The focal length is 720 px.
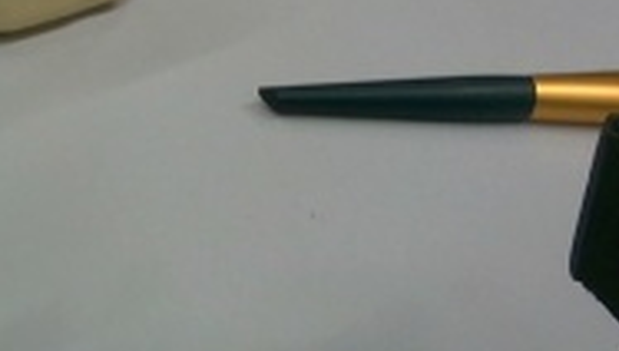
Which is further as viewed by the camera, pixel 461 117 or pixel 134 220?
pixel 461 117

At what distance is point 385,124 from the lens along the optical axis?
0.281m

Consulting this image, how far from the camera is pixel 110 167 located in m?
0.245

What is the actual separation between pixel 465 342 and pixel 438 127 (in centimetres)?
9.0

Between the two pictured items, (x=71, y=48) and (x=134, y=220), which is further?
(x=71, y=48)

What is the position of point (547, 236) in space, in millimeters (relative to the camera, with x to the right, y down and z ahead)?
(75, 19, 255)

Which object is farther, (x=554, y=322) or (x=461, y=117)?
(x=461, y=117)

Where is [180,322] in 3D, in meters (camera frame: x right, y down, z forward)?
(-0.038, 0.043, 0.209)

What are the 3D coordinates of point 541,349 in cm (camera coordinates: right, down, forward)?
(6.3, 4.8, 22.5)

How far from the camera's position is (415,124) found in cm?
28.3

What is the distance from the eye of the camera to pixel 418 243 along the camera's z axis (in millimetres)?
244

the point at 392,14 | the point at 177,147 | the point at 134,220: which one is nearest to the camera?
the point at 134,220

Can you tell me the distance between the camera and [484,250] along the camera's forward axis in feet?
0.809

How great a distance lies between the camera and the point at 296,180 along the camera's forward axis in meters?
0.255

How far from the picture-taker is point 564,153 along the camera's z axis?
0.930ft

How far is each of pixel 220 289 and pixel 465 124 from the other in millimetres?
121

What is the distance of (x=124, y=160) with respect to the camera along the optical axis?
0.248 metres

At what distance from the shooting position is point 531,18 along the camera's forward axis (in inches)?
13.59

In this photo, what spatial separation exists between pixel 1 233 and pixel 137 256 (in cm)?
4.5

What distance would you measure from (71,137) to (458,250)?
0.449 feet

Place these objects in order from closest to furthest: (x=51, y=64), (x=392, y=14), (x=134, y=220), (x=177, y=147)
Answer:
(x=134, y=220), (x=177, y=147), (x=51, y=64), (x=392, y=14)

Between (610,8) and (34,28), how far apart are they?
26.3 centimetres

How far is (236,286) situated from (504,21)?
0.190 meters
